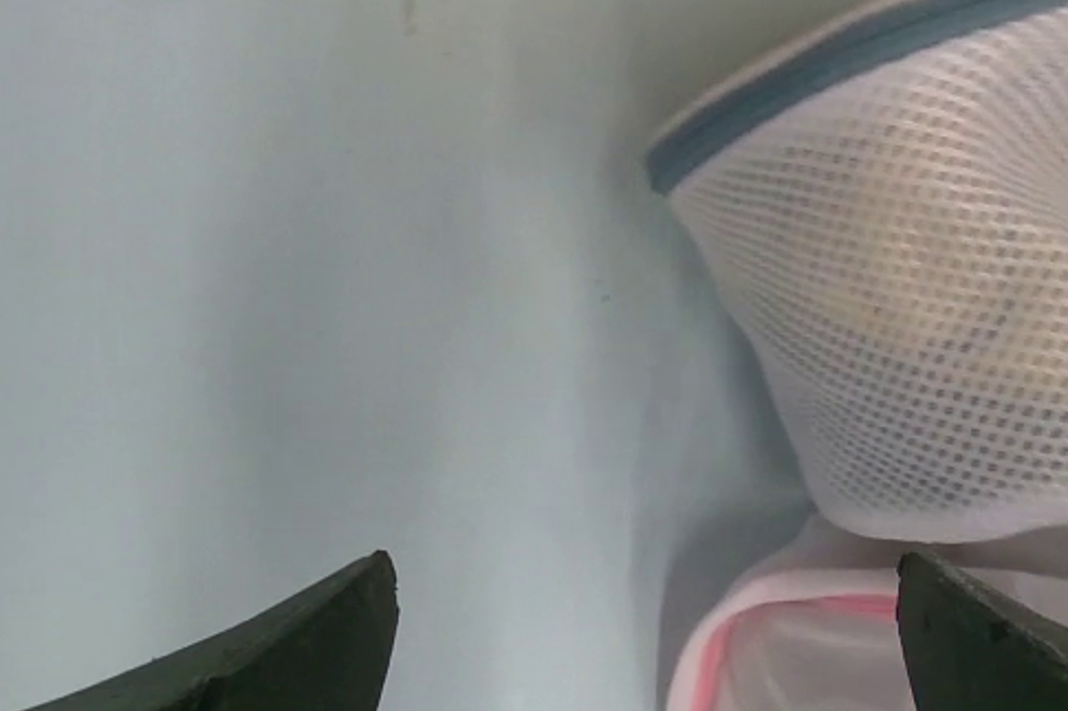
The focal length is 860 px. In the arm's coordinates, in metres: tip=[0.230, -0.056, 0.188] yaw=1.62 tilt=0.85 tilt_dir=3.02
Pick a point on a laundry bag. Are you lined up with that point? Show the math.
Laundry bag: at (945, 205)
Going straight down, the gripper lands at: (562, 504)
Offset right in the picture ≈ 0.076 m
Offset up in the picture ≈ 0.076 m
Picture right, in the arm's axes = (cos(yaw), sin(yaw)) = (cos(1.62), sin(1.62)) = (-0.049, 0.999)
Picture up, in the arm's axes = (-sin(yaw), cos(yaw)) = (-0.999, -0.049)
Move = offset right · picture right + offset up · picture up = 0.076 · (-0.049, 0.999) + 0.076 · (-0.999, -0.049) = (-0.080, 0.072) m
New position = tip + move = (0.230, -0.056) + (-0.080, 0.072) = (0.150, 0.016) m
Distance to move = √((-0.080)² + 0.072²) = 0.108 m
Lined up (within 0.02 m)? 0.108 ≥ 0.02, so no
